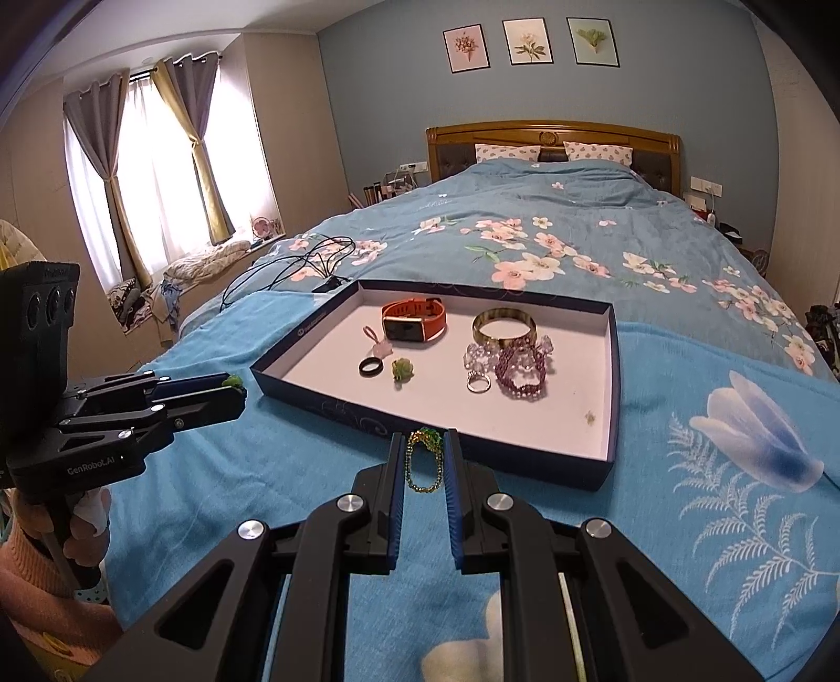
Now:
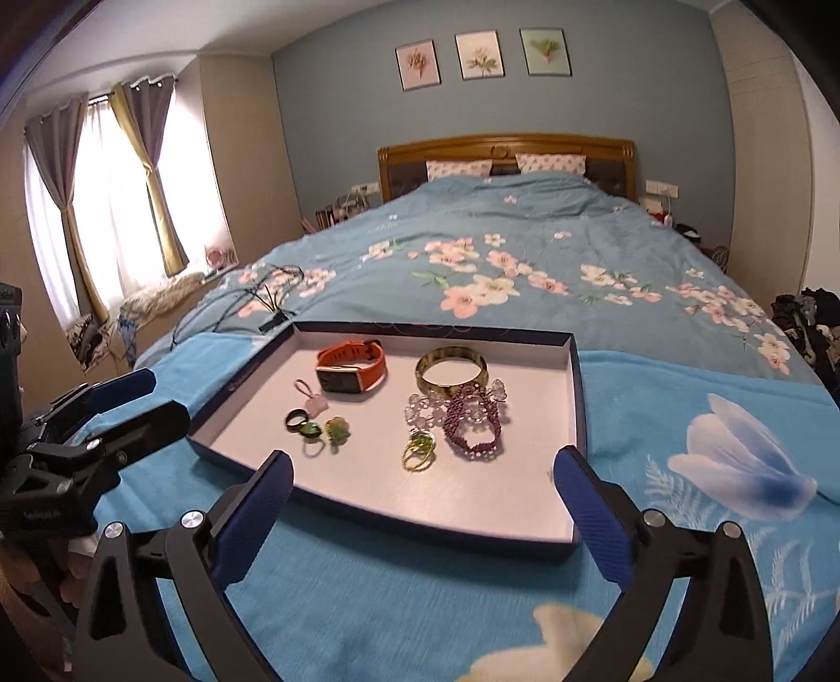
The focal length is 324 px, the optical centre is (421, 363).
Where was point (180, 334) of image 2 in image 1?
[230, 296]
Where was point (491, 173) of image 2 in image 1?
[539, 159]
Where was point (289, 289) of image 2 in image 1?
[341, 258]
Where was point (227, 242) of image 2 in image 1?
[273, 213]
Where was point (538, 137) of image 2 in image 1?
[586, 126]
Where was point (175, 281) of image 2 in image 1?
[220, 249]
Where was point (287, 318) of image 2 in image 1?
[343, 281]
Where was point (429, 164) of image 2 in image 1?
[478, 146]
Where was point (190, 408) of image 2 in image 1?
[256, 352]
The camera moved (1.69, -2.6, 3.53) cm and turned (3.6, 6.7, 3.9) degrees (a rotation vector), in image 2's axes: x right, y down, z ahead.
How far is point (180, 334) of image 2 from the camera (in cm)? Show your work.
In image 1: (230, 296)
Lens distortion: too large to triangulate
Depth by eye ≈ 75.8 cm
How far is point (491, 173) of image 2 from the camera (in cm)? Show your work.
In image 1: (539, 159)
Lens distortion: too large to triangulate
Depth by eye ≈ 176.8 cm
